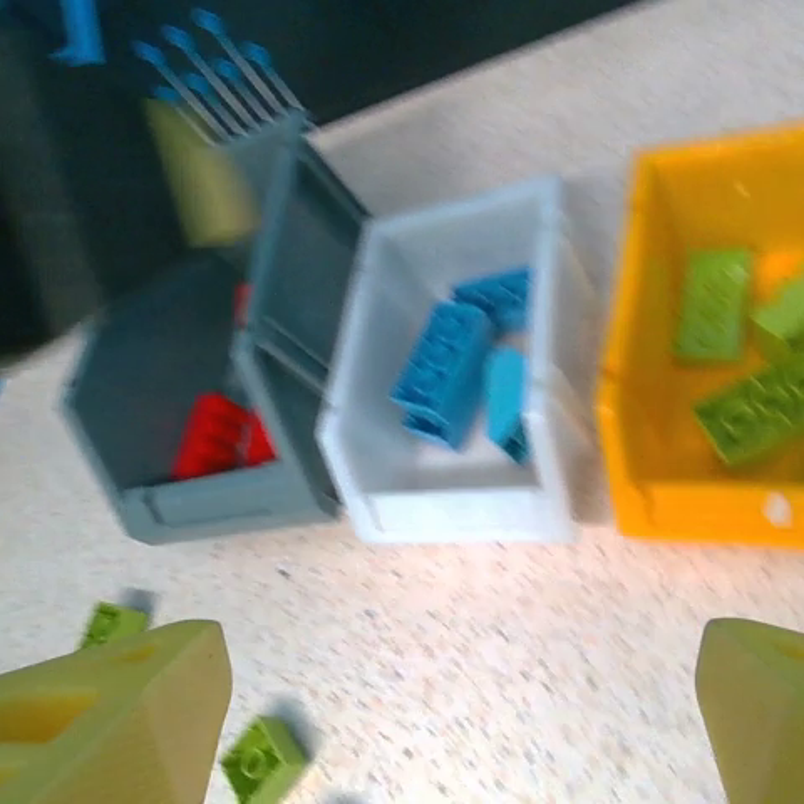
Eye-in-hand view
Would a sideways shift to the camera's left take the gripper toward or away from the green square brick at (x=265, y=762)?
Toward
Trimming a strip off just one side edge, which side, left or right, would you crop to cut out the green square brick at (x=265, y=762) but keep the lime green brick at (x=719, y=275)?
Left
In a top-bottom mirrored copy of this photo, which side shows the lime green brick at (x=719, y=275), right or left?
Right
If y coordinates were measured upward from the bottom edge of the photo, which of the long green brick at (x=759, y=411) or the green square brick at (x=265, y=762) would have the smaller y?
The green square brick
